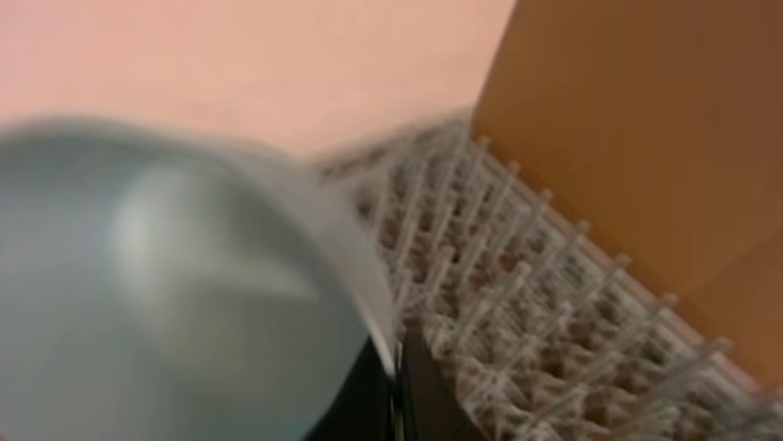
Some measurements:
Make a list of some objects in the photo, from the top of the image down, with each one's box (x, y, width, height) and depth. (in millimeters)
1. brown cardboard box: [475, 0, 308, 386]; 451 mm
2. clear plastic dish rack: [322, 118, 461, 323]; 431 mm

